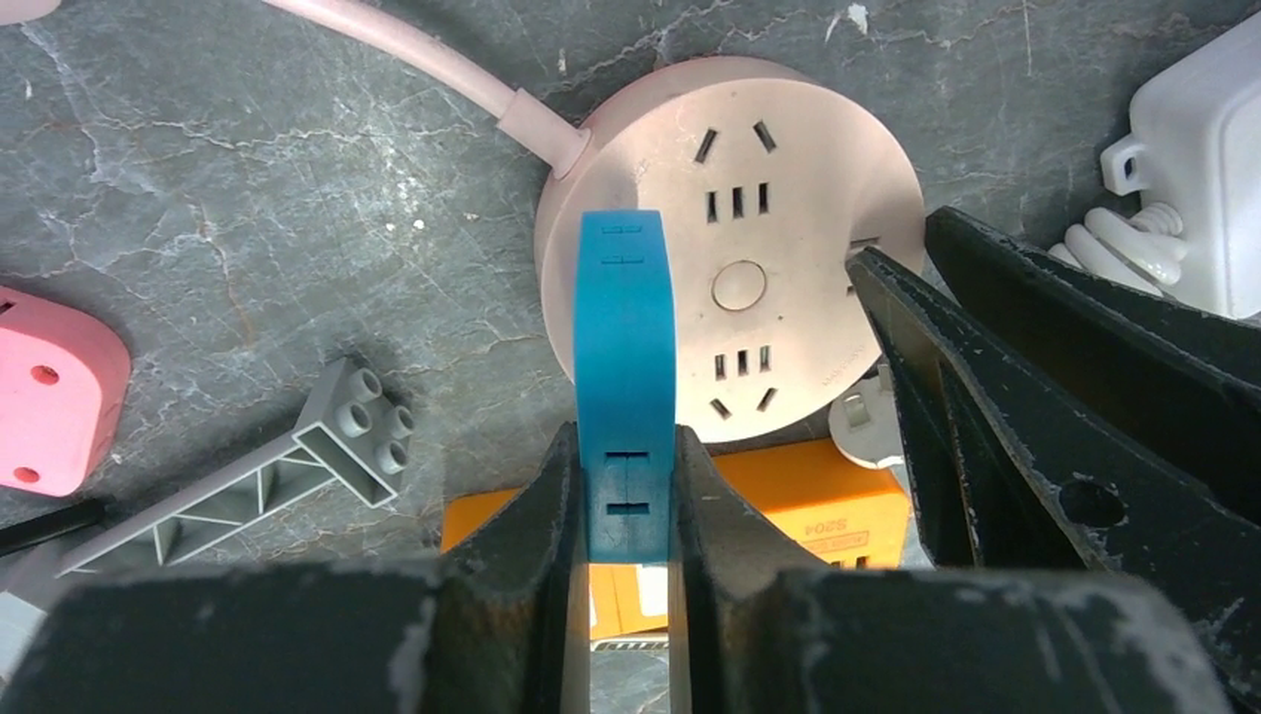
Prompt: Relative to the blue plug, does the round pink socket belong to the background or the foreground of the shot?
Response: The background.

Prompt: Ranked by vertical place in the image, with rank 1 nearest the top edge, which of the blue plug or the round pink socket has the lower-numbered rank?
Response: The round pink socket.

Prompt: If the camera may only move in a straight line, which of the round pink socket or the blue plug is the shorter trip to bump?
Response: The blue plug.

